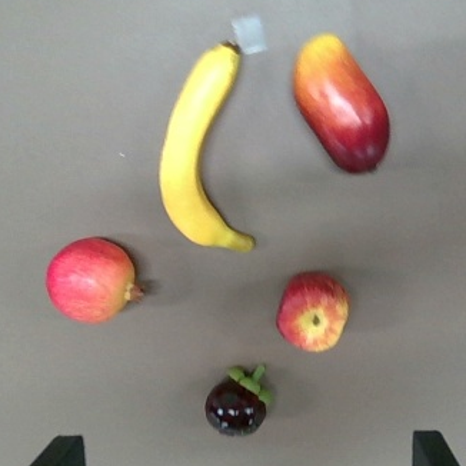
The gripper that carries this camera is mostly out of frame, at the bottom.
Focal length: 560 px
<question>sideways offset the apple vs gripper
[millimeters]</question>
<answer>right by 32</answer>
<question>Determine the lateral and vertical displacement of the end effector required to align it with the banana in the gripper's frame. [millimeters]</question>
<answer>left by 71, then up by 108</answer>
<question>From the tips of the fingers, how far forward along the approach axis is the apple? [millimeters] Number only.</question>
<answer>332</answer>
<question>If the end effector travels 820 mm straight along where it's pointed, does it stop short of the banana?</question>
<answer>no</answer>
